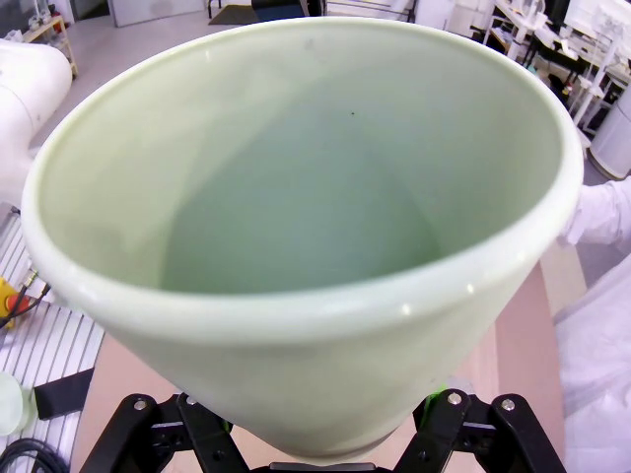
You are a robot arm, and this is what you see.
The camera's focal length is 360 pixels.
The surface at (123, 93) and the surface at (485, 16): how much farther off is the second one?
1: 260.0 cm
2: 122.6 cm
3: 57.8 cm
4: 27.2 cm

1

Which is closest to the camera between the surface at (83, 48) and the surface at (148, 418)?
1: the surface at (83, 48)
2: the surface at (148, 418)

2

Let me know the depth of the surface at (528, 451).
1: 6.8 cm
2: 10.1 cm

1

Give me the depth of the surface at (461, 27).
1: 292.2 cm
2: 198.3 cm
3: 633.9 cm
4: 430.3 cm

1

How far off is the surface at (323, 167) from whoever took this picture?
1: 12.2 cm
2: 25.7 cm

1

Between the surface at (123, 93) and the surface at (461, 27), how far is it?
1: 384.8 cm
2: 555.9 cm

1

